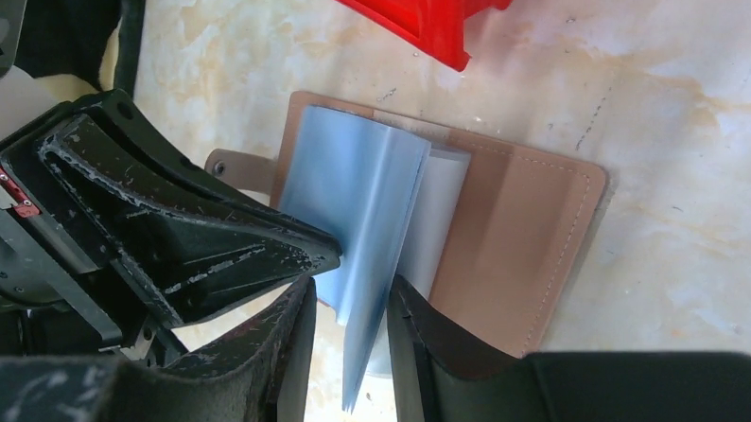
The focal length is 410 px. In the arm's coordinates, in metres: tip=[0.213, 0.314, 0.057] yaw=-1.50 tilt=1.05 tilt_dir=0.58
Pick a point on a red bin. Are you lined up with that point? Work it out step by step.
Red bin: pixel (426, 18)
Going straight down, the gripper lands at: (418, 270)
Gap right in the picture ≈ 0.032 m
Gap up in the picture ≈ 0.085 m
Picture right, in the arm's axes = (cos(yaw), sin(yaw)) = (cos(-1.50), sin(-1.50)) = (0.071, -0.997)
Picture up, in the arm's axes = (-sin(yaw), cos(yaw)) = (0.997, 0.071)
Move = gap right * picture right + gap up * picture up = 0.032 * (0.071, -0.997) + 0.085 * (0.997, 0.071) = (0.087, -0.026) m
New position = tip + move = (0.213, 0.314) + (0.087, -0.026) = (0.300, 0.288) m
Length of the move = sqrt(0.087^2 + (-0.026)^2) = 0.091 m
Lined up (within 0.02 m)? 0.091 >= 0.02, so no
